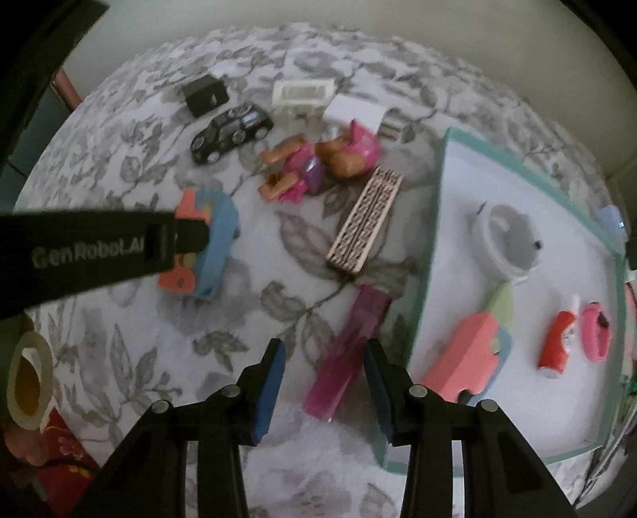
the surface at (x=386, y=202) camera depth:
5.6in
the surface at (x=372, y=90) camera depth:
7.5in
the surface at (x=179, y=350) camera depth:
5.3in
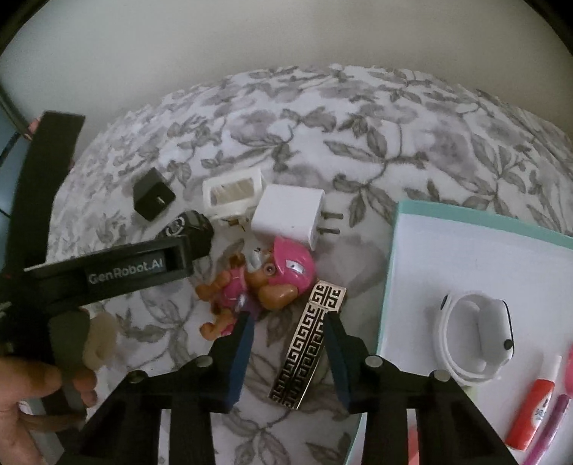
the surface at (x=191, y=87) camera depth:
16.6in
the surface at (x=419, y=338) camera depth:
4.5in
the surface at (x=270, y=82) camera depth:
12.5in
